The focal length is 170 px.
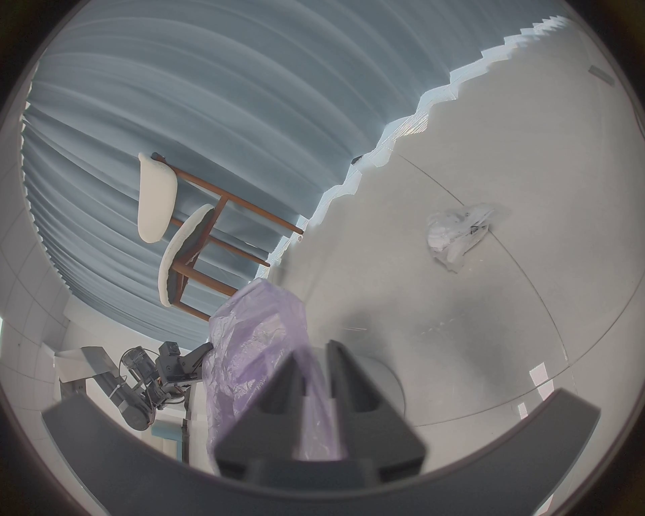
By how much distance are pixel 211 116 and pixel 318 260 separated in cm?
68.2

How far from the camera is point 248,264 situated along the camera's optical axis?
3.354 ft

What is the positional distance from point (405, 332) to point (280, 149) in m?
0.680

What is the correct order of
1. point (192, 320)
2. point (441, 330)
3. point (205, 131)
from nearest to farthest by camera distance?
1. point (441, 330)
2. point (205, 131)
3. point (192, 320)

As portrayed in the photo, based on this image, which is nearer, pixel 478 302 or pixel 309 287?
pixel 478 302

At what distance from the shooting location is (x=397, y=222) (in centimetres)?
39.7

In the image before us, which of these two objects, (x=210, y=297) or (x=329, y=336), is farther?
(x=210, y=297)

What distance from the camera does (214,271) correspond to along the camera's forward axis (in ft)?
3.227

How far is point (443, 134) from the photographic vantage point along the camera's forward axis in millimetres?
363

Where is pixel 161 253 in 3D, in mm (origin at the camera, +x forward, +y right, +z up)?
(842, -992, 24)

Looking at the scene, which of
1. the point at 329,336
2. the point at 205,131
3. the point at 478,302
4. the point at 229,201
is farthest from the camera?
the point at 229,201

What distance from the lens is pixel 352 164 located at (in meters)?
0.667

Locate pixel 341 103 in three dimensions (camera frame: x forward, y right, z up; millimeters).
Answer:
(447, 64, 496)

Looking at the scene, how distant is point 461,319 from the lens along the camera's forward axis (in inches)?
8.40

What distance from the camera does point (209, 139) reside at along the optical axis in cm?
49.6

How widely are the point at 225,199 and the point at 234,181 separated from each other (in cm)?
10.3

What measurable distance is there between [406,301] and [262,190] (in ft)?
2.054

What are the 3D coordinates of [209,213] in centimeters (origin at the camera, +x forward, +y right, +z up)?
(54.1, -39.9, 15.8)

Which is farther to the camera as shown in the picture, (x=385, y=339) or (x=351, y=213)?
(x=351, y=213)

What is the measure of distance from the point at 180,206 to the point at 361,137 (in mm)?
867

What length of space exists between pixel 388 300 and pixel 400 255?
9.9 centimetres

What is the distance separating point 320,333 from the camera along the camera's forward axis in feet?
1.475

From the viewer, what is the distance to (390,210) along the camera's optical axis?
0.432 metres
